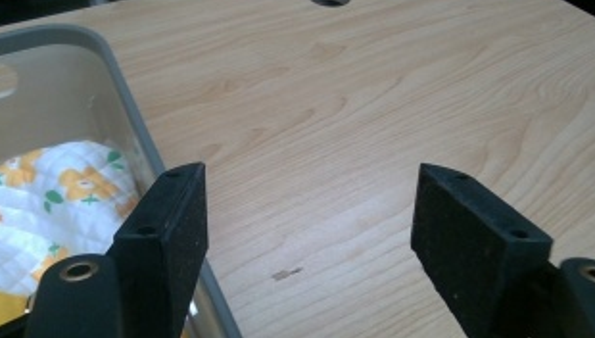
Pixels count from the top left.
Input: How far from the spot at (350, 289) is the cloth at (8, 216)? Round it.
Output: 19 centimeters
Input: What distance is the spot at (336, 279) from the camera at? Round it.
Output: 25 centimeters
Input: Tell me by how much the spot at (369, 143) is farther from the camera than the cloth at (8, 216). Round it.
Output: 11 centimeters
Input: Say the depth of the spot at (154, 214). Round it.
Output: 8 centimeters
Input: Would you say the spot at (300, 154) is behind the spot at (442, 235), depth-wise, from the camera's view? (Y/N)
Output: Y
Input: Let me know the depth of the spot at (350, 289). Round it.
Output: 25 centimeters
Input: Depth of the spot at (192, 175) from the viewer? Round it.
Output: 9 centimeters
